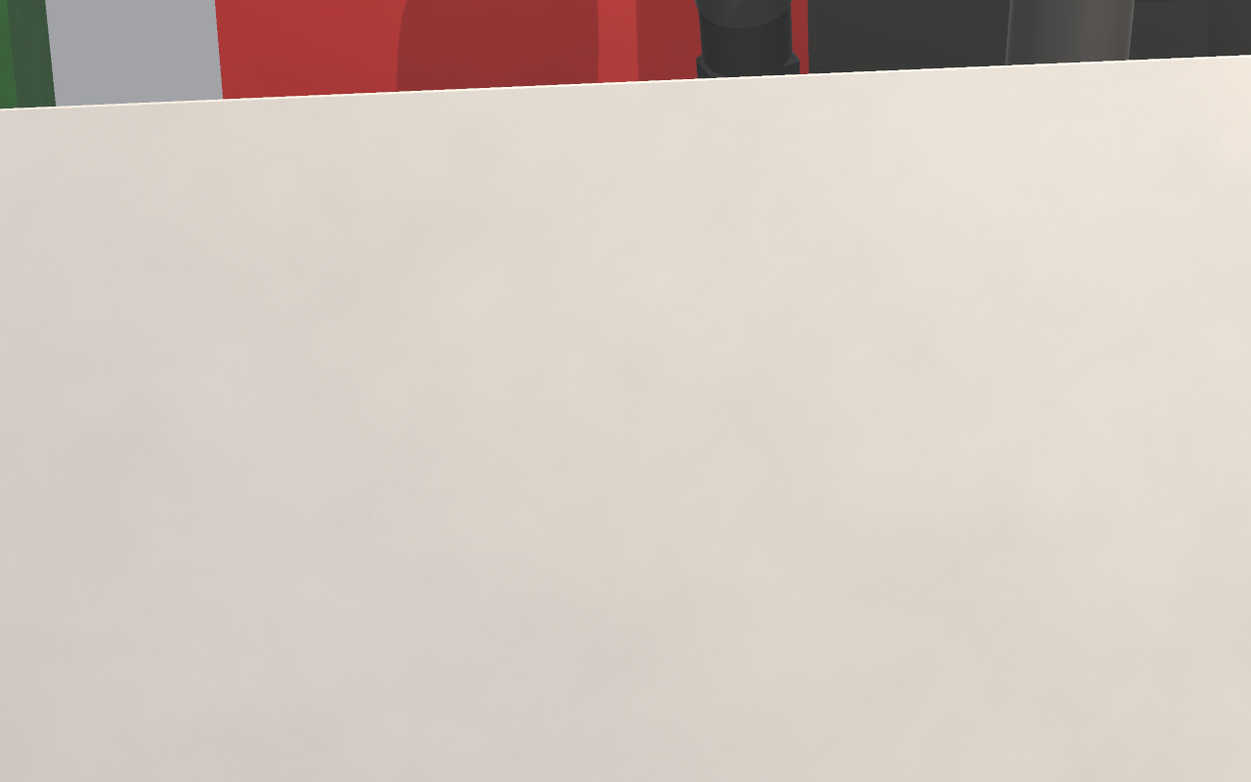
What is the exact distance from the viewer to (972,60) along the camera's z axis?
1.336 metres

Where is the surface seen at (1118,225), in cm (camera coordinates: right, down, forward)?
(15.5, -5.2, 56.4)

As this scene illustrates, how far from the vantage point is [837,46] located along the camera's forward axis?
1.360 m

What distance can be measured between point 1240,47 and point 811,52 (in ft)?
1.017

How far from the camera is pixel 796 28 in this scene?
157.7 centimetres

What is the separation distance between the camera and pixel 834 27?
1358mm

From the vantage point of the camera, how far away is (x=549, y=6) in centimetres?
155.1

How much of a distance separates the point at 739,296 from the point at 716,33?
2.391 feet

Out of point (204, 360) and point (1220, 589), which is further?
point (1220, 589)

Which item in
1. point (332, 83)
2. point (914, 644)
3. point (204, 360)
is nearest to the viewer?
point (204, 360)

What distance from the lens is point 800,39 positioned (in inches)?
62.19

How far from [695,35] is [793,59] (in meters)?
0.295

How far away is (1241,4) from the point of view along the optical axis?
1.281 metres

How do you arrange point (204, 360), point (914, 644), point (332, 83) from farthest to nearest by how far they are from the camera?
point (332, 83), point (914, 644), point (204, 360)

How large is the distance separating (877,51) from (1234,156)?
81.0 centimetres

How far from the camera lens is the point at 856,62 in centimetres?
135.9

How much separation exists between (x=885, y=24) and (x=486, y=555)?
2.897ft

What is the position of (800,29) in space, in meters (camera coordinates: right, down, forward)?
(0.154, -0.318, 1.578)

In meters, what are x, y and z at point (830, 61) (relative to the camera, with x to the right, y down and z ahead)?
(0.156, -0.251, 1.364)

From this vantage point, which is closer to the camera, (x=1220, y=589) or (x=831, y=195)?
(x=831, y=195)

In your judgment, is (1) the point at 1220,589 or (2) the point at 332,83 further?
(2) the point at 332,83

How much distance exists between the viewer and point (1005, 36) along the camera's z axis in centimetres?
132.7

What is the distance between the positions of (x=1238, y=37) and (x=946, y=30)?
8.16 inches
